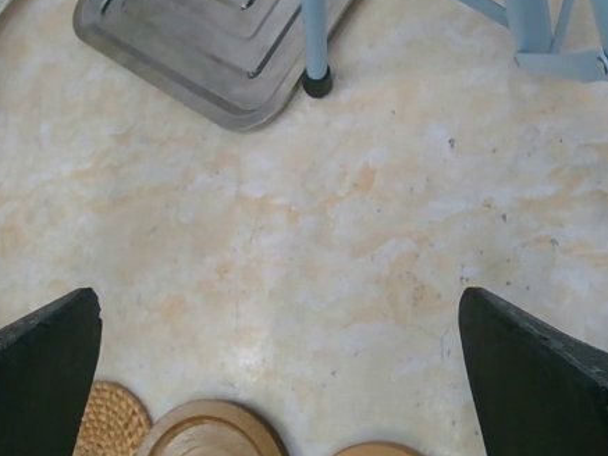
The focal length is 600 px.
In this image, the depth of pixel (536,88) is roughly 35 centimetres.
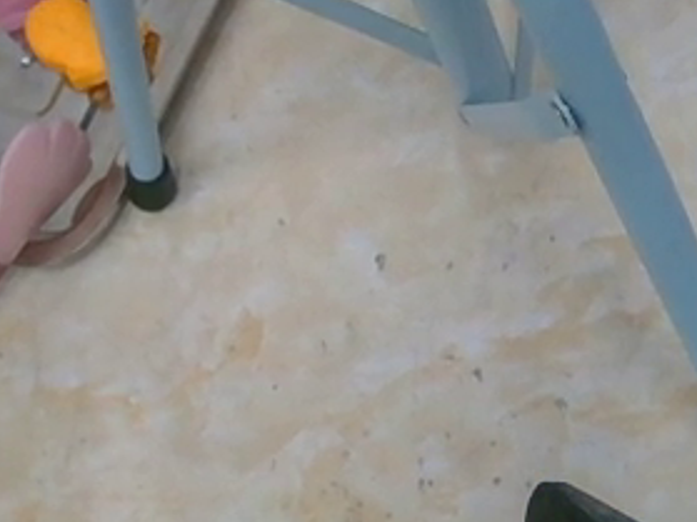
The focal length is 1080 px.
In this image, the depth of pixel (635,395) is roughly 35 centimetres.
